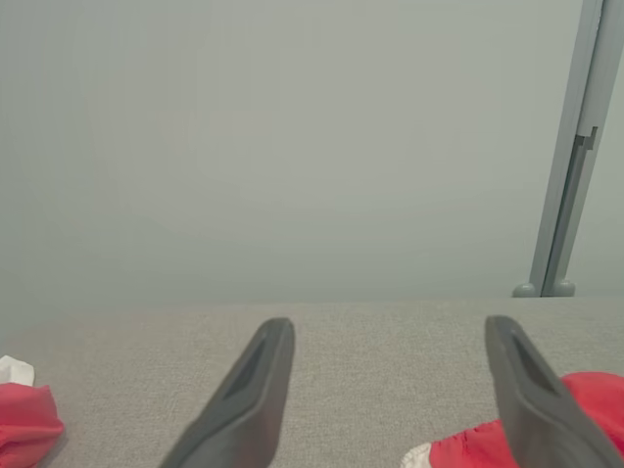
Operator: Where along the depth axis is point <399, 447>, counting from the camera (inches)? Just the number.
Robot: 11.7
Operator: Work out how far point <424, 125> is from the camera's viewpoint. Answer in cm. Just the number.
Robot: 70.3
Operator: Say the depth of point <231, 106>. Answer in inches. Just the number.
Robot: 27.6
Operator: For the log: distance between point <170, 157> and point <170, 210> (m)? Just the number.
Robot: 0.079
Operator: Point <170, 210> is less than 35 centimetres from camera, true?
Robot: No.
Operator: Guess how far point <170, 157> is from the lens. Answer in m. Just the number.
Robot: 0.728
